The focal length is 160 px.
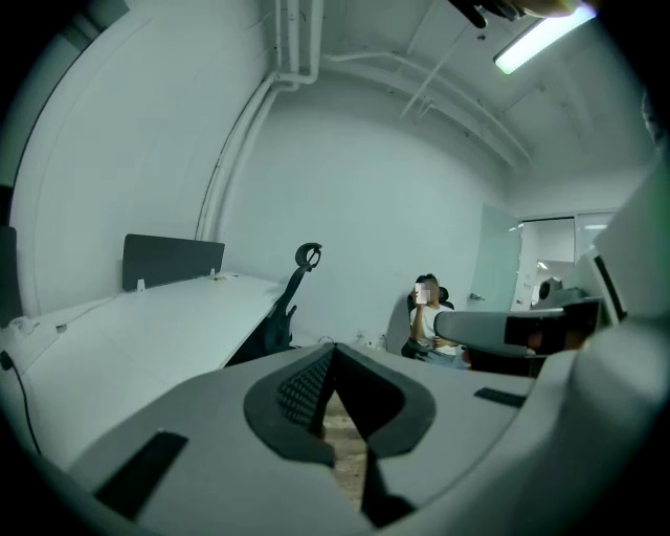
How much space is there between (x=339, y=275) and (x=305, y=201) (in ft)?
2.536

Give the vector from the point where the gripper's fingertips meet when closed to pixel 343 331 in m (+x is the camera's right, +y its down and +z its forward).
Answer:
(0.095, 0.616, 1.485)

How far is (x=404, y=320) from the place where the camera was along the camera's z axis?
168.6 centimetres

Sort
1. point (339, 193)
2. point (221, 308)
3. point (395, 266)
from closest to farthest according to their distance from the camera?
point (221, 308), point (339, 193), point (395, 266)

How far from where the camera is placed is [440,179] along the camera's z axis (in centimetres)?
156.6

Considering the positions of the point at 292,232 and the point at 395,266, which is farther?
the point at 395,266

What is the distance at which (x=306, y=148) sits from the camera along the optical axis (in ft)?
4.321

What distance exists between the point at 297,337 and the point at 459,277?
204.5 cm

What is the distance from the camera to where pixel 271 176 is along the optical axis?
50.56 inches

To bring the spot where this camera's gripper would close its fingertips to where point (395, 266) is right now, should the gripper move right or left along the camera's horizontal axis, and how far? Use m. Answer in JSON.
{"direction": "right", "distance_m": 0.634}

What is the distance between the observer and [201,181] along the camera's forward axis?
810mm

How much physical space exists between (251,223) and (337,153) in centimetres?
107.6

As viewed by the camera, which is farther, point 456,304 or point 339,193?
point 456,304

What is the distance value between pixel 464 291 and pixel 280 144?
8.942 ft

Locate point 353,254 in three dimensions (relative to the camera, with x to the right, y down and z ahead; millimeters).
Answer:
(186, -124, 1527)

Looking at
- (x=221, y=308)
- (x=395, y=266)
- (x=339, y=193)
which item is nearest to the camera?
(x=221, y=308)

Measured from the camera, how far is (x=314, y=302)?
151.1cm

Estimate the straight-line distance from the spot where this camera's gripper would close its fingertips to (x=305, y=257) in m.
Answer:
0.882

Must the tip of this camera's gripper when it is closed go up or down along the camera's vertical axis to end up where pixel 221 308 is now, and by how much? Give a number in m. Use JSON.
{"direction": "down", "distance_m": 0.131}

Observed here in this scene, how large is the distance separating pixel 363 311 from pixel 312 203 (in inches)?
46.77

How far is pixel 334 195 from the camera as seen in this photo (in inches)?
56.20

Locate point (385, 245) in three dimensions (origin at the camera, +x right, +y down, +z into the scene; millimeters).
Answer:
(527, -227, 1566)

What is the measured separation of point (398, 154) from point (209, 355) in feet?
7.106

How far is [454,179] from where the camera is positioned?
1589 mm

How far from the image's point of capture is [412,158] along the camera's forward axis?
4.936ft

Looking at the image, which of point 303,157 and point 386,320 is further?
point 386,320

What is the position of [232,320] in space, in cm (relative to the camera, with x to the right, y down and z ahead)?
(-40.2, 21.2, 55.2)
